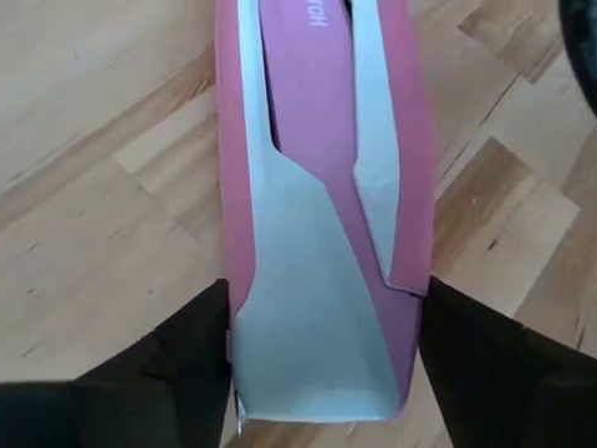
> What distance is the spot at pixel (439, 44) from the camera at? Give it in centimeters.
17.8cm
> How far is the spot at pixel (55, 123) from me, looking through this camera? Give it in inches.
5.2in
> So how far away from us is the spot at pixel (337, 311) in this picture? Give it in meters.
0.088m
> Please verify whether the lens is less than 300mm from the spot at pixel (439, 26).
Yes
